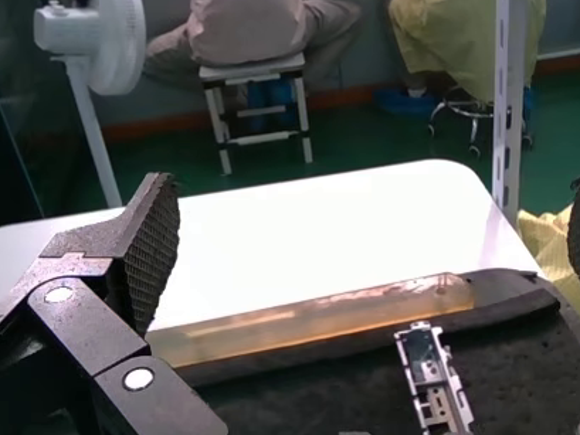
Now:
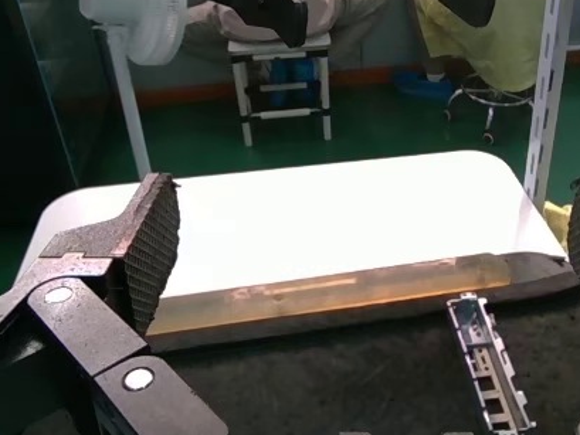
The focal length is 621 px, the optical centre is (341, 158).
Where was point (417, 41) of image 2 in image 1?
[396, 58]
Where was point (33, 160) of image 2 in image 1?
out of view
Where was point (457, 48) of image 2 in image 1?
[436, 62]
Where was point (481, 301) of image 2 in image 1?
[435, 330]
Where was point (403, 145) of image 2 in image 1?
[387, 163]
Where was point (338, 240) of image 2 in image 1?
[280, 267]
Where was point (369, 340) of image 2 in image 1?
[305, 386]
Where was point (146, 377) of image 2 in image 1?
on the gripper
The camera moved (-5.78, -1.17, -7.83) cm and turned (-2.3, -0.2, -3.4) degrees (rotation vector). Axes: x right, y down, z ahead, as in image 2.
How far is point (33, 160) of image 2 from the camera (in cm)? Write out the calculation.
Same point in image 1: out of view, so can't triangulate
Depth ≈ 183.4 cm
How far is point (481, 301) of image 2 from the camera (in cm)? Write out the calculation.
Same point in image 1: (435, 330)
Lens distortion: small
Without the rotation = (435, 330) rotated by (2.3, 0.2, 3.4) degrees = (427, 309)
Disparity in x = 427 - 481 = -54 px
Pixels from centre = 427 - 341 = 86 px
Depth = (focal length × move right - pixels from centre × move ahead) / disparity = (621 × (-5.78) - 86 × (-7.83)) / (-54) = (-3589.38 - (-673.38)) / (-54) = -2916 / (-54) = 54.0 cm
